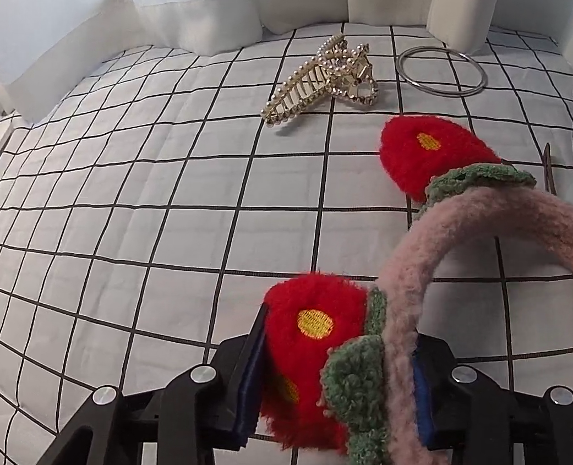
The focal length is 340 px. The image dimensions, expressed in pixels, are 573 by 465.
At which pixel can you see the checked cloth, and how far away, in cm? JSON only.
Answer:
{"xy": [140, 215], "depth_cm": 20.6}

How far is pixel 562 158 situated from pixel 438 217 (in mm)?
147

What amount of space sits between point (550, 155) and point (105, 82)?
43.1cm

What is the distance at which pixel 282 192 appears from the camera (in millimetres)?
192

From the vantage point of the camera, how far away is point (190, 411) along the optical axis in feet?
0.22

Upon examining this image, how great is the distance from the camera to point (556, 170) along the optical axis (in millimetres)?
162

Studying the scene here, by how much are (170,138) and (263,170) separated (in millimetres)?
88

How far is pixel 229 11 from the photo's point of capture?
259mm

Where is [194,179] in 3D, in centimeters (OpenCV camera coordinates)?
(-5.9, -3.3, 21.1)

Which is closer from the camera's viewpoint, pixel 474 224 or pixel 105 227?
pixel 474 224

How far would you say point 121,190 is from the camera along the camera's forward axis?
22.2 cm

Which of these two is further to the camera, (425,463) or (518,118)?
(518,118)

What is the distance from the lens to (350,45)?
0.860 ft

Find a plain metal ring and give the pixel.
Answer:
(442, 71)

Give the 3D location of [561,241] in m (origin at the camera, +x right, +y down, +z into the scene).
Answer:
(0.131, 0.005, 0.123)

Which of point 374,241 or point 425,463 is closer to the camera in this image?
point 425,463

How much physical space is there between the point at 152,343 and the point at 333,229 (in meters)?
0.11

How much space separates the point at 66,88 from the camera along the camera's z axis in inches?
13.18

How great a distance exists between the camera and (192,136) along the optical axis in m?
0.23
